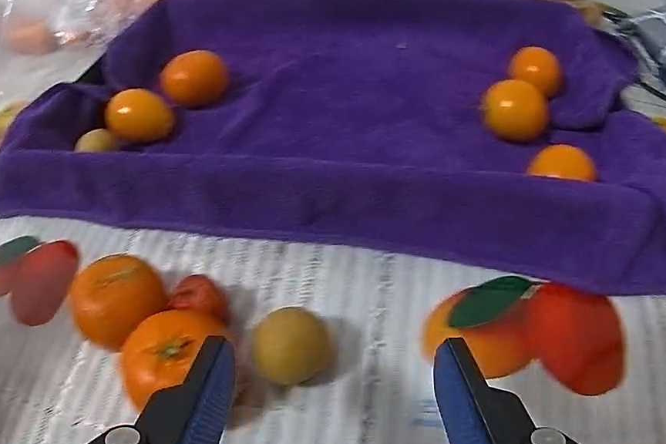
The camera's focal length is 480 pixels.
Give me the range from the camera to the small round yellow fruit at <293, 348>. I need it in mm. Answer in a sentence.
Along the camera's viewing axis, the small round yellow fruit at <293, 348> is 154 mm out.

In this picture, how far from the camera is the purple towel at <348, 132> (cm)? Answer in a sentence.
The estimated depth of the purple towel at <348, 132> from the camera is 25.3 cm.

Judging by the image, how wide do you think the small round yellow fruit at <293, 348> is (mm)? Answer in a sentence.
The small round yellow fruit at <293, 348> has a width of 27 mm.

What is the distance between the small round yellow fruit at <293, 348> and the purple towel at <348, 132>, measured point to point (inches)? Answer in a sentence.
Taking depth into account, the small round yellow fruit at <293, 348> and the purple towel at <348, 132> are 5.4 in apart.

